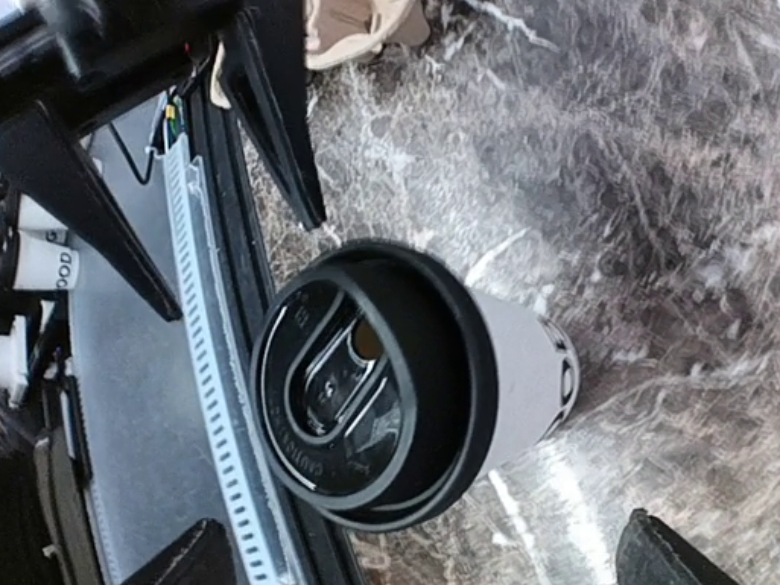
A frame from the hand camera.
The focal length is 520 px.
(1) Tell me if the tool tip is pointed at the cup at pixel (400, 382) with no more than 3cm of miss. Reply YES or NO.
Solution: YES.
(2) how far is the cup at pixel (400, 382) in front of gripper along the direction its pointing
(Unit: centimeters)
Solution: Roughly 4cm.
